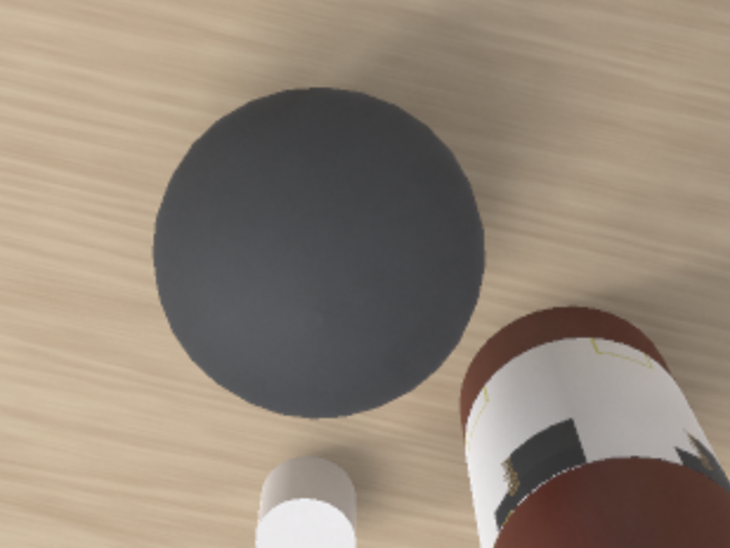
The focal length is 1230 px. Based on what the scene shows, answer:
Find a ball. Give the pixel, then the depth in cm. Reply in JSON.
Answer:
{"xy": [317, 253], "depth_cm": 18.4}

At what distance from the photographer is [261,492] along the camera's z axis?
0.864 feet

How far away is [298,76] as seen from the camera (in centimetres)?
23.0

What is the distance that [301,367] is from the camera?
0.626ft

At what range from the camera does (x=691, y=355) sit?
0.252 meters

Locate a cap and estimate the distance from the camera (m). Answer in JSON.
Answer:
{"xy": [305, 520], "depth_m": 0.247}
